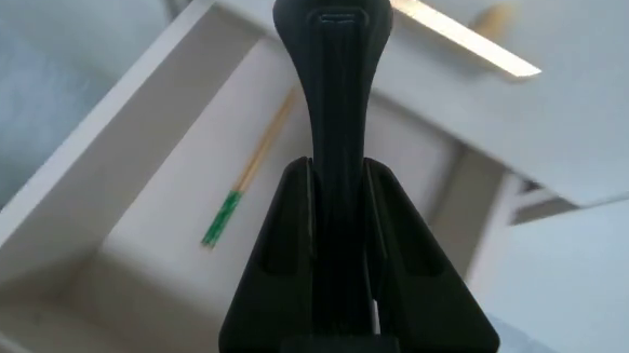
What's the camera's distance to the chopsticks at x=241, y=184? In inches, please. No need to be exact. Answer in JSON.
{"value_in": 17}

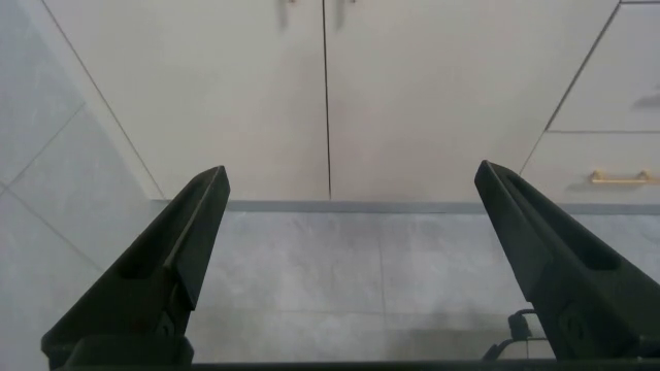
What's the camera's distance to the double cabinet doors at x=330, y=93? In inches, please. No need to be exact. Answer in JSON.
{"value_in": 22}

